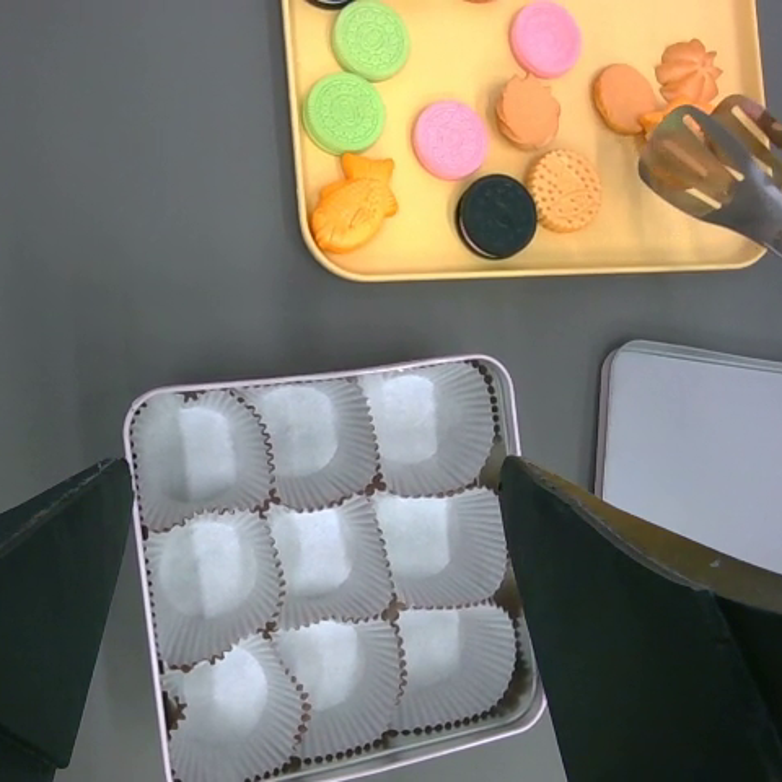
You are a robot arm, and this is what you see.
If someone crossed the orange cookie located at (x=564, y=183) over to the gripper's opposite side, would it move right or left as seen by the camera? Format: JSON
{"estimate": "left"}
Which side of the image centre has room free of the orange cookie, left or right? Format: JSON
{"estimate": "left"}
